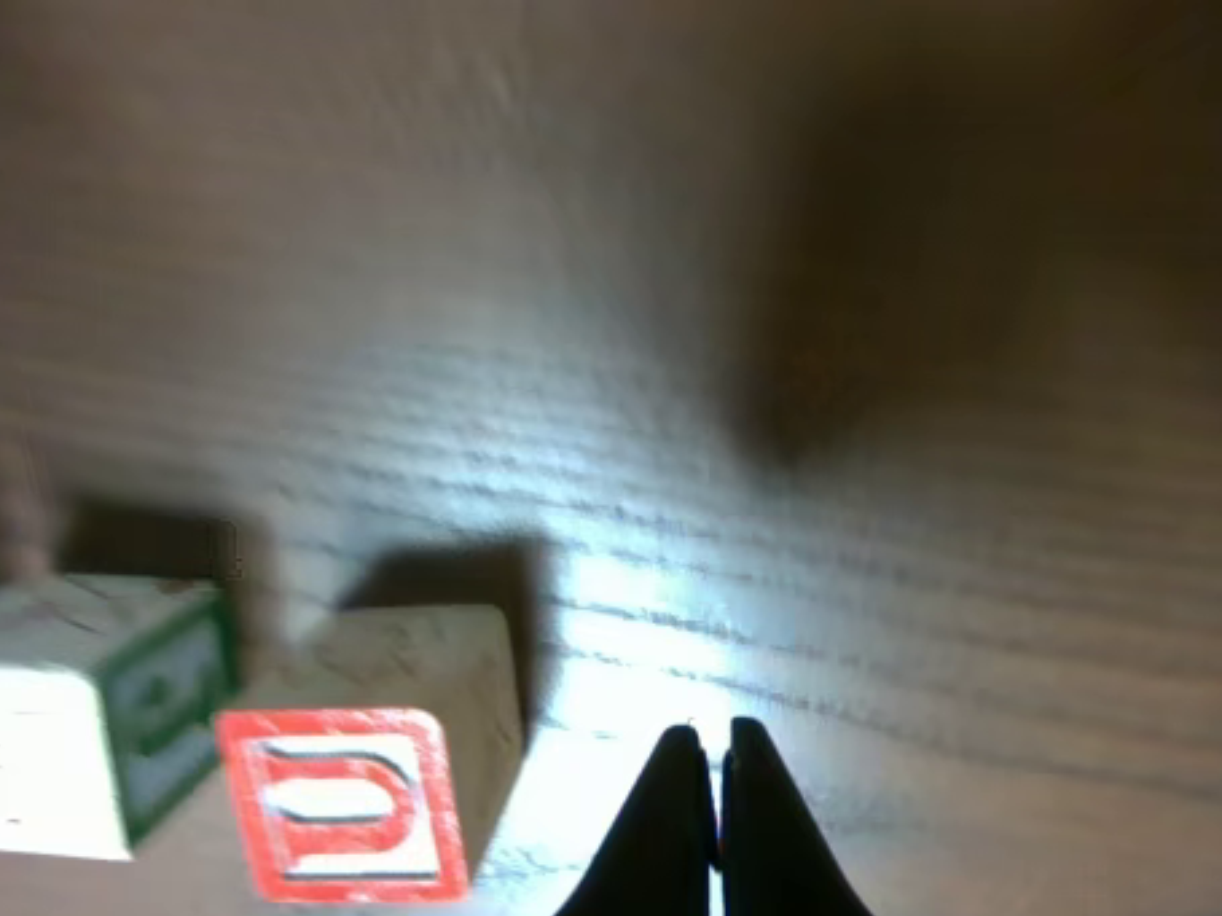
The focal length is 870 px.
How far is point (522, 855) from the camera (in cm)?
15.0
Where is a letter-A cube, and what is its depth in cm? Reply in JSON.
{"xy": [44, 699], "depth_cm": 11.3}
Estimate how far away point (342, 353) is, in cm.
12.6
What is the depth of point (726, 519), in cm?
12.9
